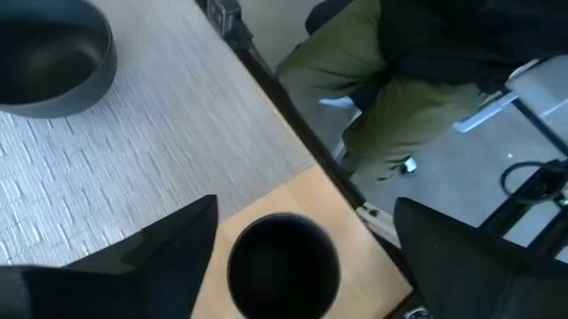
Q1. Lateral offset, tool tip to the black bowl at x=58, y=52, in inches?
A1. Best guess: 11.6 in left.

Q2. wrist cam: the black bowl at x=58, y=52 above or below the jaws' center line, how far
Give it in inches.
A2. Roughly 2.5 in up.

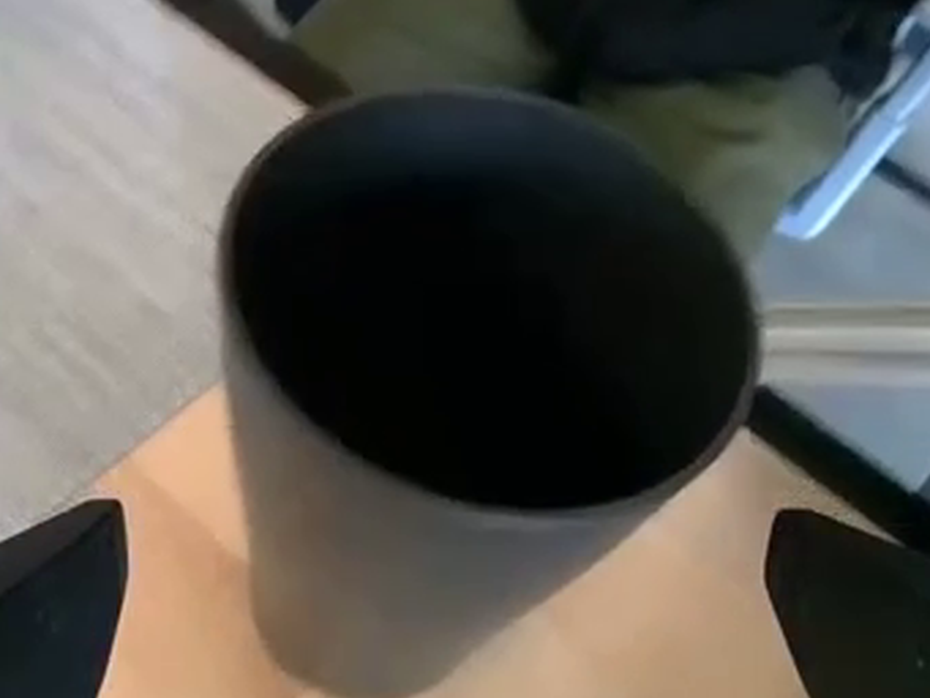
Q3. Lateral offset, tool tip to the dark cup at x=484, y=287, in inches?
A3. Best guess: 0.4 in right.

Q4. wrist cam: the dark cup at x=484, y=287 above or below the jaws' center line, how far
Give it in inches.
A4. Roughly 0.7 in up.

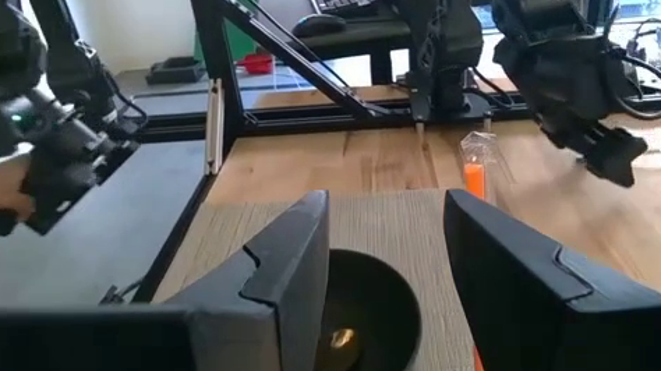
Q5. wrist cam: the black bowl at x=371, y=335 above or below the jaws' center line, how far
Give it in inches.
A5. Roughly 9.3 in down.

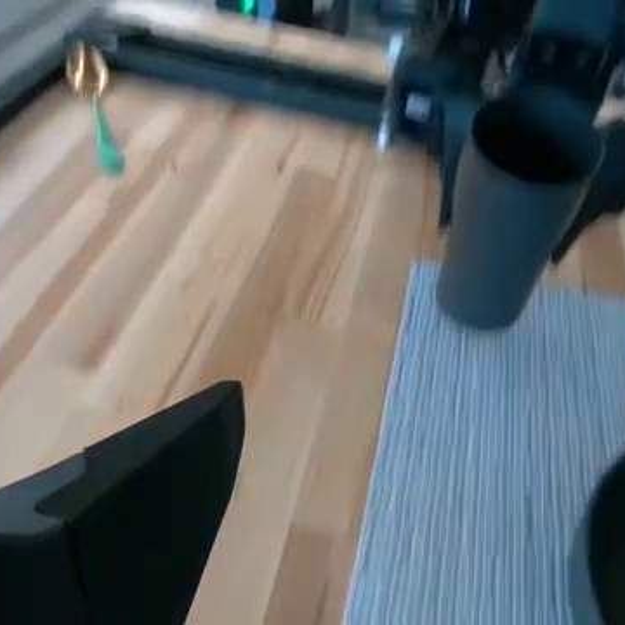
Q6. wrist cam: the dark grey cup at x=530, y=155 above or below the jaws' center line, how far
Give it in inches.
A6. Roughly 1.2 in up.

